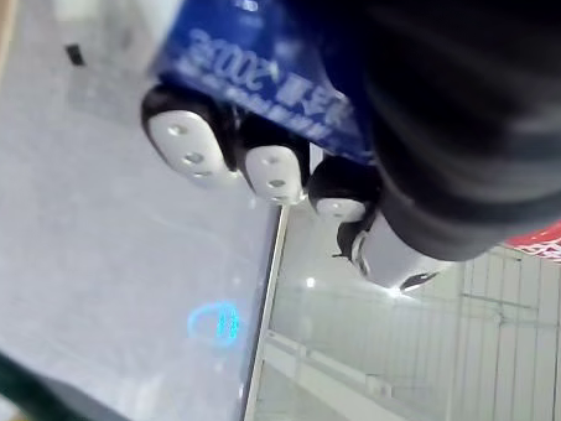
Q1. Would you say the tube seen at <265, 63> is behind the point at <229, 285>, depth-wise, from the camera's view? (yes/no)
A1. No

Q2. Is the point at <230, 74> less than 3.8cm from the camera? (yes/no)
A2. No

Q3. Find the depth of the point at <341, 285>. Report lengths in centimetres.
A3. 45.2

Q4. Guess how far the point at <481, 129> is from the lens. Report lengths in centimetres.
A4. 6.3

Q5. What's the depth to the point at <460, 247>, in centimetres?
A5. 8.4

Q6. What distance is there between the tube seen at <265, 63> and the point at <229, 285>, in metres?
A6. 0.352

